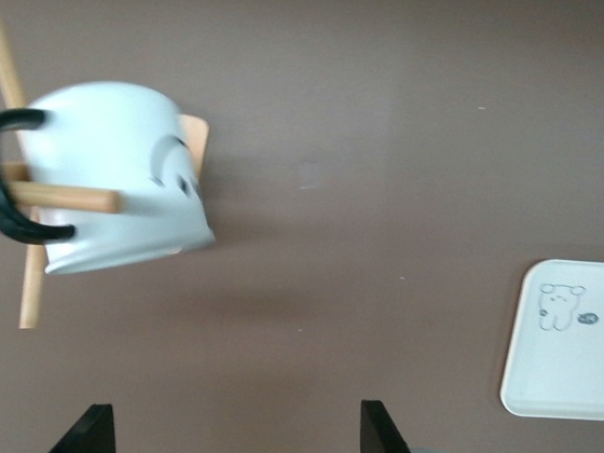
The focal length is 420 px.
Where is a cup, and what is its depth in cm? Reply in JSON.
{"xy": [94, 135], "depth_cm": 20.5}
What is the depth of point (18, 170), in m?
0.207
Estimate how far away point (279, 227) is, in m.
0.503
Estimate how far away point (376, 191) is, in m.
0.499
